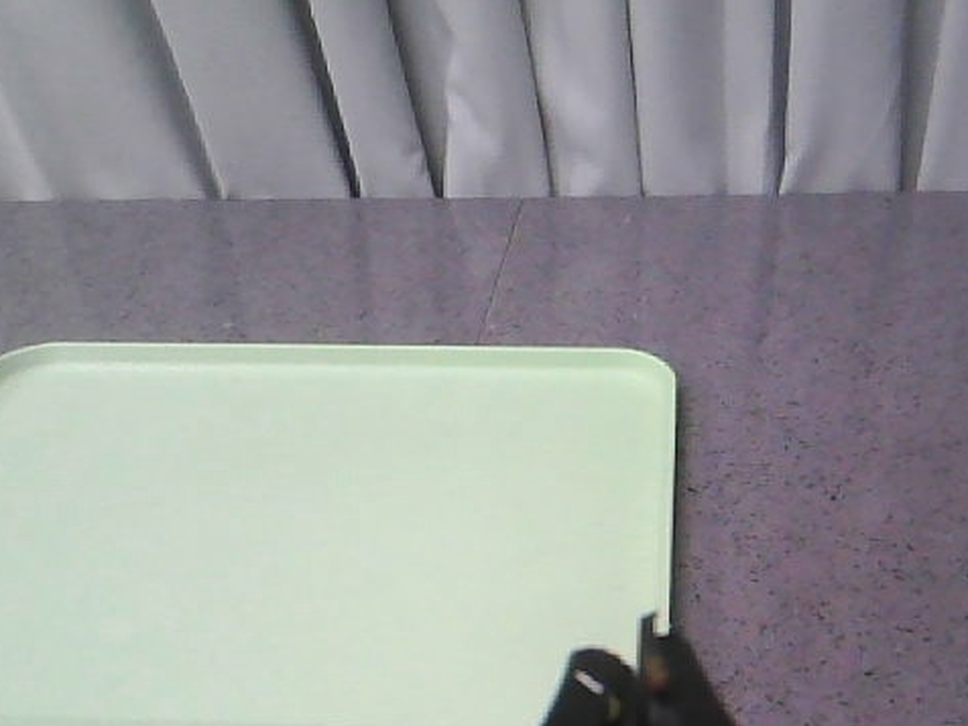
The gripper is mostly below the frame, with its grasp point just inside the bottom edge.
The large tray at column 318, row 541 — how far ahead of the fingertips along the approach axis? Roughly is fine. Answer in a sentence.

Only counting the approach direction, the large tray at column 318, row 541 is forward of the fingertip plane by 12 inches.

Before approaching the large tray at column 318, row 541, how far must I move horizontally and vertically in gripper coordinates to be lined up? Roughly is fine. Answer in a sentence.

Aligning the claw with the large tray at column 318, row 541 in the gripper's frame takes 5 inches to the left and 5 inches down.

